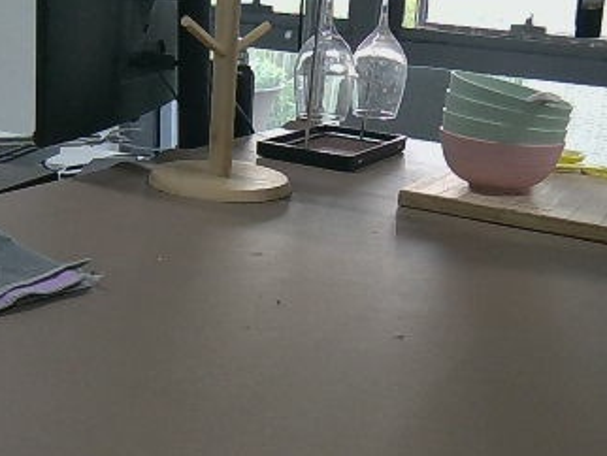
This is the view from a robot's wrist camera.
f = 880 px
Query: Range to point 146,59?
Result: About 116.2 cm
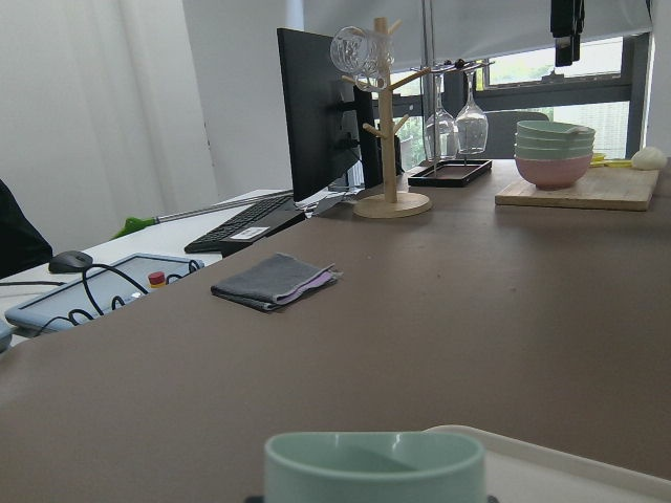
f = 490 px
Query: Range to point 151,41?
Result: About 237.5 cm
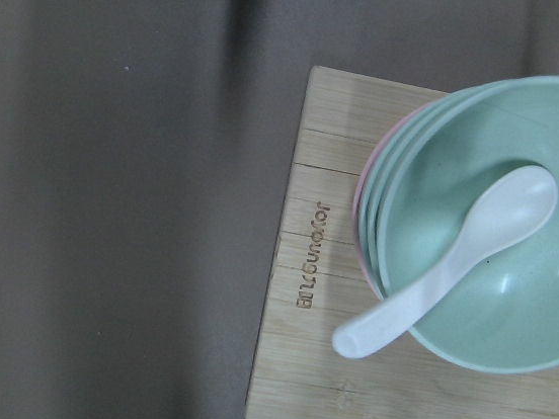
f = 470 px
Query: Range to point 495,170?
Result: About 23.8 cm
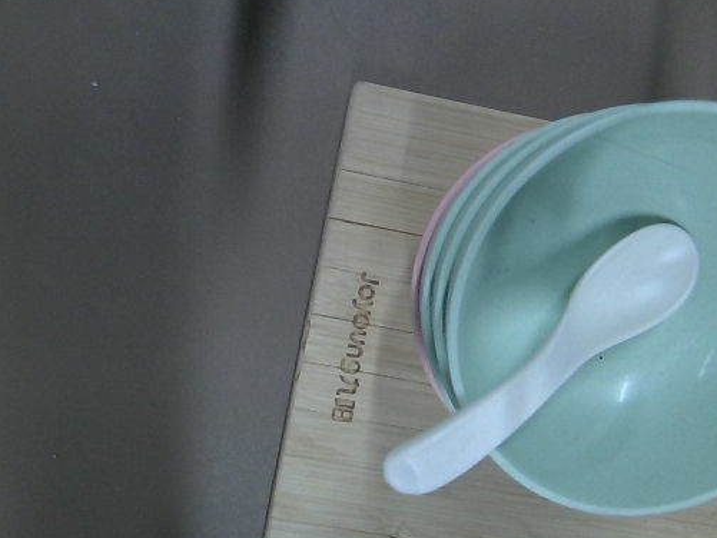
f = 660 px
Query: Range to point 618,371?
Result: About 26.4 cm
